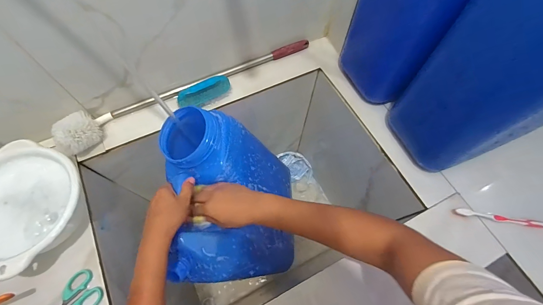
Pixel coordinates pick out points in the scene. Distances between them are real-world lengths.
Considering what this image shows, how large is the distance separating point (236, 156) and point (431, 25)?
1.265 ft

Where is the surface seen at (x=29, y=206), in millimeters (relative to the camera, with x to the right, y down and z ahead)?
(-424, 94, 467)

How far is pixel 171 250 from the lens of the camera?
428 mm

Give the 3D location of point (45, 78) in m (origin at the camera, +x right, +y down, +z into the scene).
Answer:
(-0.403, -0.131, 0.485)

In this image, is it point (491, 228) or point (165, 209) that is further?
point (491, 228)

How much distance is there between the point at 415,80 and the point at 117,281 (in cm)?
64.8

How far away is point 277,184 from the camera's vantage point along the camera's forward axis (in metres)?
0.67

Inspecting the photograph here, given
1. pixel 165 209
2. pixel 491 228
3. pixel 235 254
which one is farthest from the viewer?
pixel 491 228

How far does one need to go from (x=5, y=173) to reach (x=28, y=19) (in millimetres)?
267

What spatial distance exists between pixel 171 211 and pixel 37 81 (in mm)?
353

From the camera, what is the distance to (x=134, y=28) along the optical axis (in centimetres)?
47.8

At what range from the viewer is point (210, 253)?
17.04 inches

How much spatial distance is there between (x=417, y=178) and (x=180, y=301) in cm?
67.4

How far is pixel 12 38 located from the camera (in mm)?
411

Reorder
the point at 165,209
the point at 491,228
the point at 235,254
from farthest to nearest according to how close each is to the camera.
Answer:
the point at 491,228 → the point at 235,254 → the point at 165,209

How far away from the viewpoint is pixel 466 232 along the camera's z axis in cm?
51.8

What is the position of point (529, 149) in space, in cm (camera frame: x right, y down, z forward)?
(70.0, -0.8, 74.1)

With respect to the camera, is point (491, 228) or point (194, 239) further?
point (491, 228)

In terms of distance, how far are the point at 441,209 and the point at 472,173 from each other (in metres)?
0.54

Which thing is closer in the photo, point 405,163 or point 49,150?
point 49,150

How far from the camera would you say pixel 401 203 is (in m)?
0.59

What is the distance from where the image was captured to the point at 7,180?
47.3cm

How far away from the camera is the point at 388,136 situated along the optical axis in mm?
592
